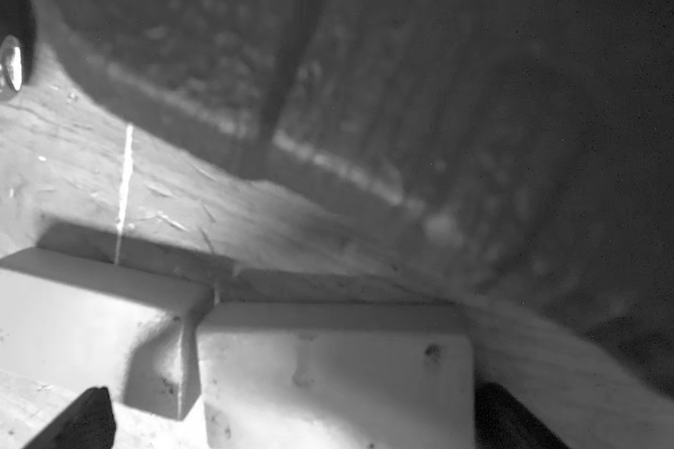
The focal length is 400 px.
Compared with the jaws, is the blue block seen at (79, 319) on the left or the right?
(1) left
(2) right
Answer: (1)
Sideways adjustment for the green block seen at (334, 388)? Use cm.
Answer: Right: 0.9 centimeters
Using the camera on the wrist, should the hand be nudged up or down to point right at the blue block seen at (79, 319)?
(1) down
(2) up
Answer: (2)
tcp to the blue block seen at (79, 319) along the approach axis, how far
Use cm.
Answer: 1.5 centimeters
